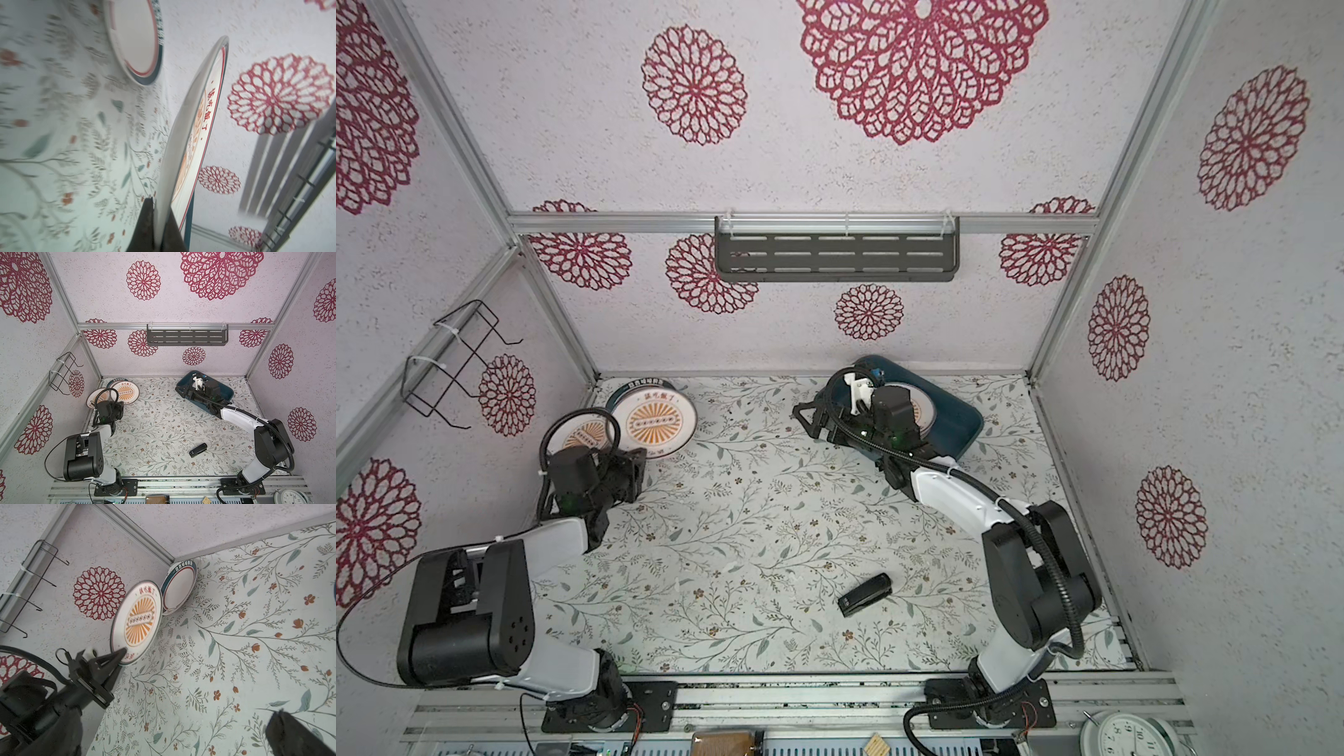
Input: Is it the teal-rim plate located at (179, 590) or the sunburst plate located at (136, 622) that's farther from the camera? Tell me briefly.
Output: The teal-rim plate, by depth.
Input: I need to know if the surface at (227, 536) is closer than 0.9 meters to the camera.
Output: yes
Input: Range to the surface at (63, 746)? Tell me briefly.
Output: Roughly 0.088 meters from the viewpoint.
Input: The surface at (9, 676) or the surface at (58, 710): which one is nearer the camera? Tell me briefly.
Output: the surface at (58, 710)
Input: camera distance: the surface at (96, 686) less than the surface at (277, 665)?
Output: no
